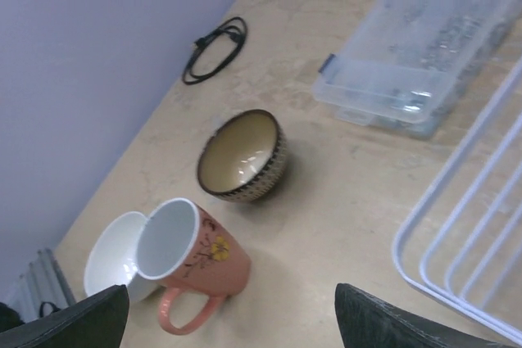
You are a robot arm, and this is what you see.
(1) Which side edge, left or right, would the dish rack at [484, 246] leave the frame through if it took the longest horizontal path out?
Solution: Left.
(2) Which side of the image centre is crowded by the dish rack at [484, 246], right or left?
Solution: Right.
